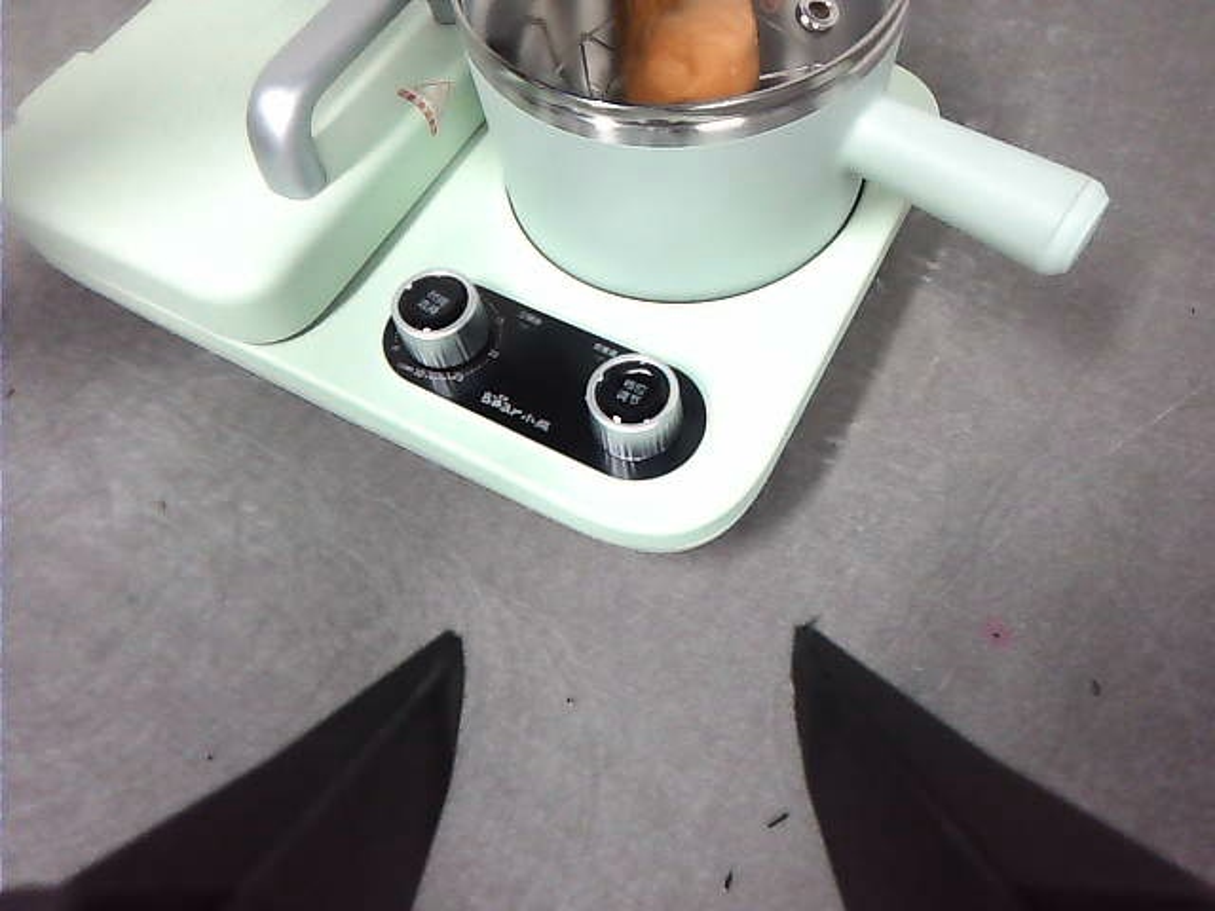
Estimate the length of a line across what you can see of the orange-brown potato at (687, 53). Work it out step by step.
Real span: about 4.7 cm
Edge pixels: (623, 53), (758, 53)
Span in pixels = 758 - 623 = 135 px
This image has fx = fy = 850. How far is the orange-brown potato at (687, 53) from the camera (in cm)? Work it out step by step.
Distance from the camera = focal length * real span / span in pixels = 850 * 4.7 / 135 = 29.6 cm
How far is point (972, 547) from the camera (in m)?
0.341
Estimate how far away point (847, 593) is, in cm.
33.6
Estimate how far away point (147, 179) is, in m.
0.344
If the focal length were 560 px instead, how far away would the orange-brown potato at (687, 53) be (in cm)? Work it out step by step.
Distance from the camera = focal length * real span / span in pixels = 560 * 4.7 / 135 = 19.5 cm
